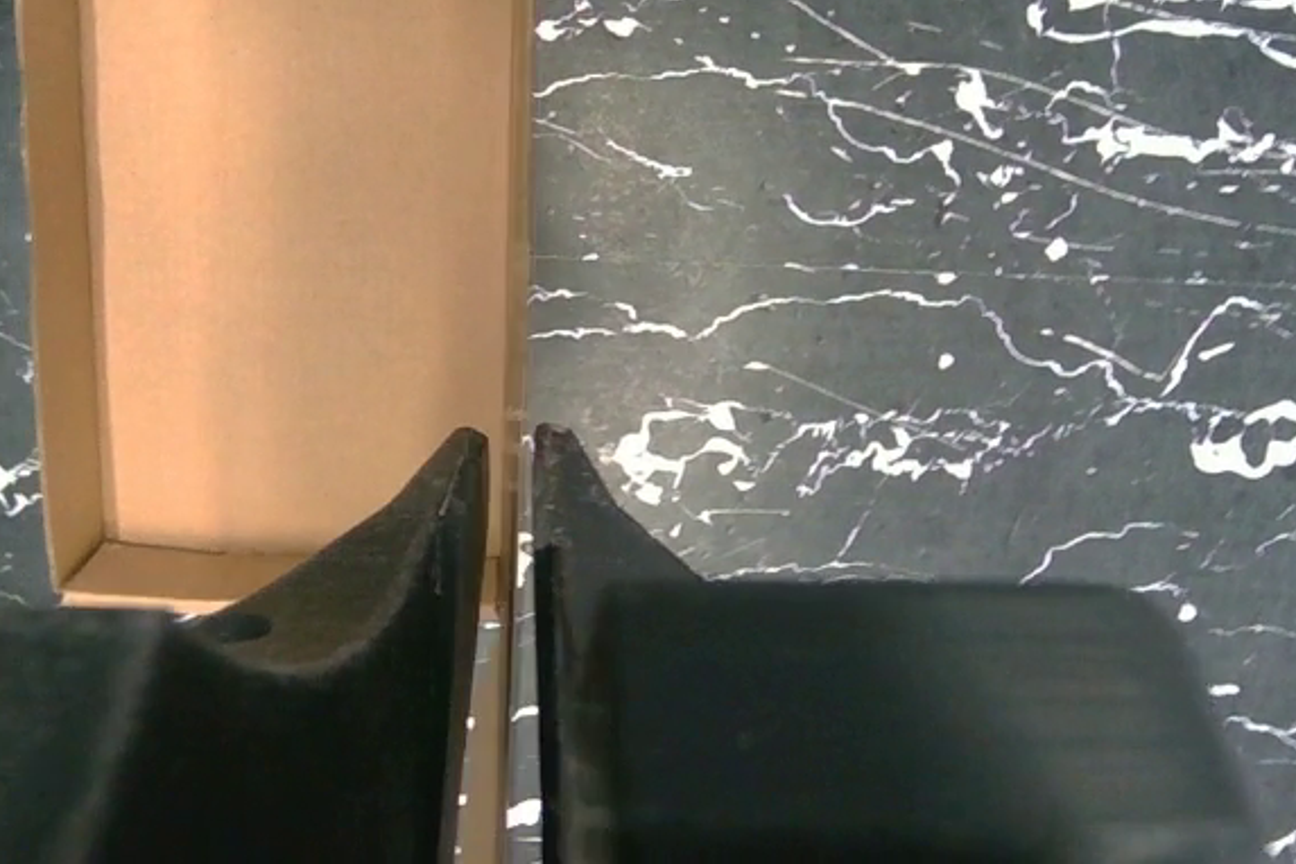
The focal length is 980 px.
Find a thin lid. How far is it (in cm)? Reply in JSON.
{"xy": [521, 118], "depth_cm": 29.4}
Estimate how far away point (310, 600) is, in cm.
7.9
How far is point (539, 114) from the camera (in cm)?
29.6
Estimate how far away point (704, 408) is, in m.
0.314
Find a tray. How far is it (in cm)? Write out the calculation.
Position in the image: (286, 231)
Edge pixels: (35, 249), (521, 249)
Apparent span = 521 - 35 = 486 px
Real span: about 14.1 cm
Distance from the camera = focal length * real span / apparent span = 980 * 14.1 / 486 = 28.4 cm
